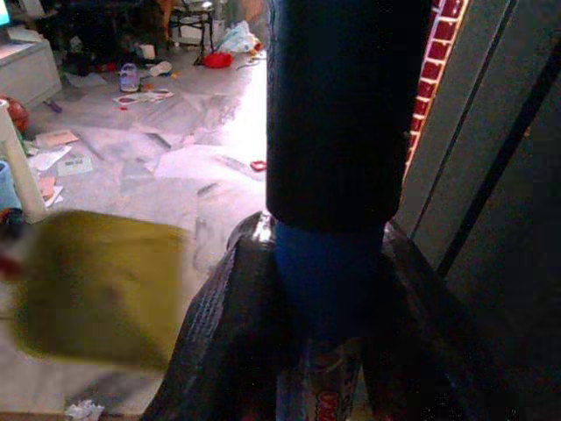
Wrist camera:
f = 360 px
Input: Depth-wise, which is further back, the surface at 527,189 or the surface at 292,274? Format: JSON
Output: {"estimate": "surface at 527,189"}
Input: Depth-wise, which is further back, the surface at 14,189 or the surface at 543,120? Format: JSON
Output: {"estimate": "surface at 14,189"}
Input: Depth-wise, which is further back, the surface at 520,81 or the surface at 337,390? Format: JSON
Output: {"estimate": "surface at 520,81"}
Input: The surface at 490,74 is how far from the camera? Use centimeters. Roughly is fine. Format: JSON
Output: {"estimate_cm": 38}
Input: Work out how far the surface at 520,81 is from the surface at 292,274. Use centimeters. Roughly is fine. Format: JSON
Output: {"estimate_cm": 42}
